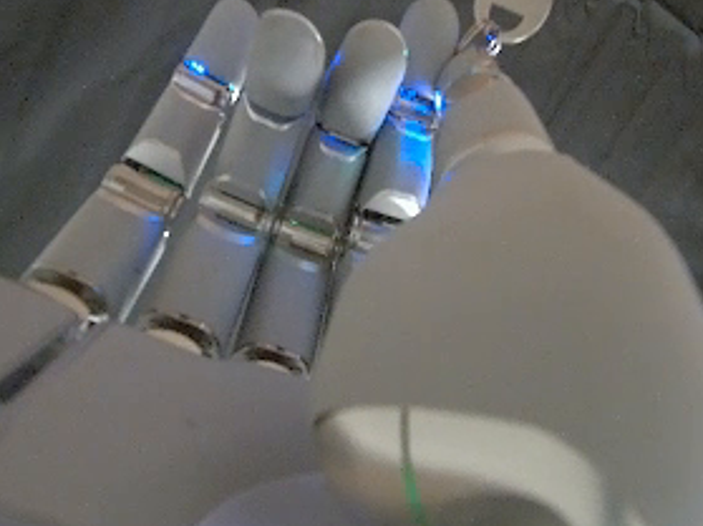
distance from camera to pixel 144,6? 62.7 cm.
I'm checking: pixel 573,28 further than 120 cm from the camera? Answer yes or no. No.
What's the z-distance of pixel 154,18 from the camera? 63.3 cm.
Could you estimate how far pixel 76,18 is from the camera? 62.5 cm.
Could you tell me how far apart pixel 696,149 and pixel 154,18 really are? 73.7 cm.
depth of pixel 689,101 74.0 cm.
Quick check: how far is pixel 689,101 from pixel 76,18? 78.4 cm.
